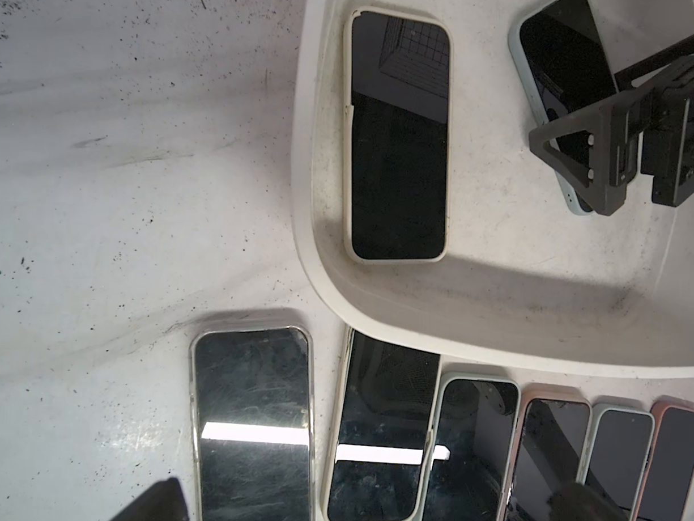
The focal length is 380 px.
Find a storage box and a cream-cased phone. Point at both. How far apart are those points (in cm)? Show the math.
Storage box: at (514, 359), depth ≈ 21.9 cm
Cream-cased phone: at (397, 134), depth ≈ 25.7 cm
Offset in the image plane ≈ 15.0 cm
Depth offset = 25.7 − 21.9 = 3.8 cm
Straight-line distance = √(offset in the image plane² + depth offset²) = √(15.0² + 3.8²) = 15.5 cm
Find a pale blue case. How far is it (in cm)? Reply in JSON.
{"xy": [559, 51], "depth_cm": 28.9}
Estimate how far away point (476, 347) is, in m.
0.210
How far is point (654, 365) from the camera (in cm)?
26.1
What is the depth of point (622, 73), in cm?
30.1
